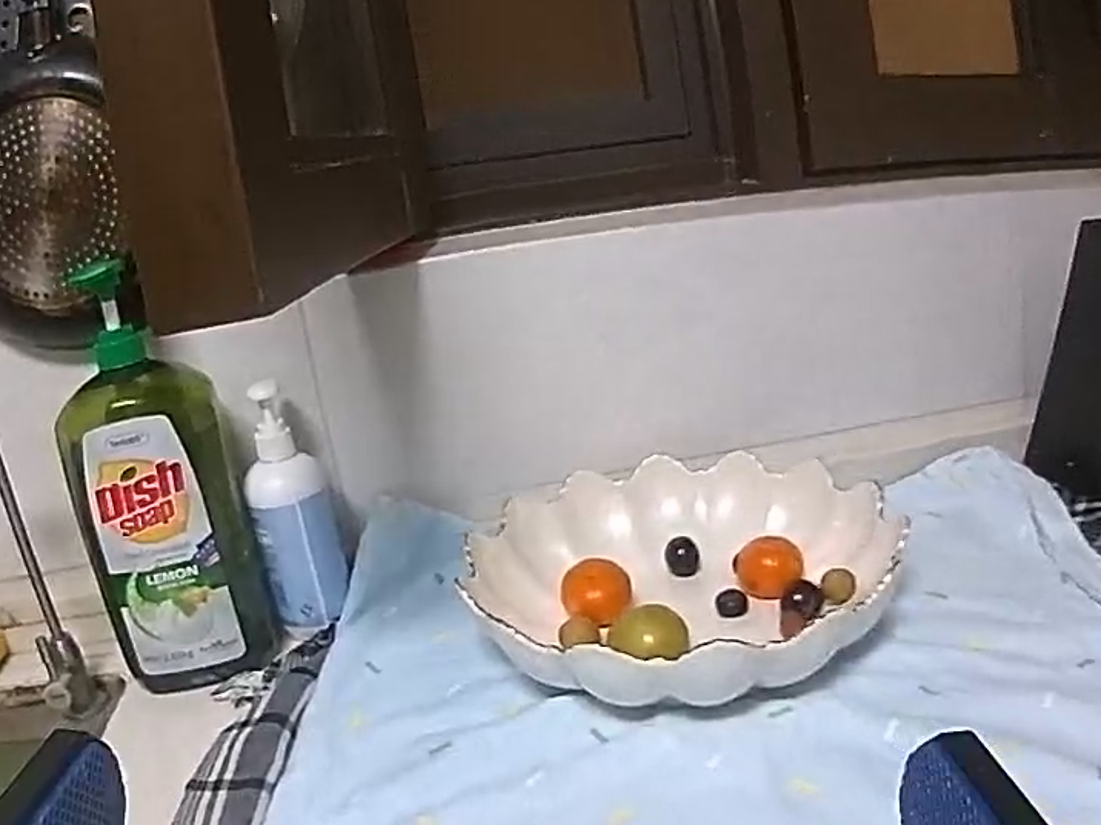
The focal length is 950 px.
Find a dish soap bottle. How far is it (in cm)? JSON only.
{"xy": [296, 529], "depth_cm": 63.5}
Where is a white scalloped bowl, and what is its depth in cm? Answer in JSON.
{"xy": [723, 501], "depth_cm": 68.3}
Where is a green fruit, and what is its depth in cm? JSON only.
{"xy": [646, 627], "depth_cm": 51.9}
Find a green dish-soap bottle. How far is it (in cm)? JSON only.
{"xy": [142, 432], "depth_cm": 56.2}
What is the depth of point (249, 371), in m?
0.67
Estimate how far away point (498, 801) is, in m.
0.46
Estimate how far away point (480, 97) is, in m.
0.77
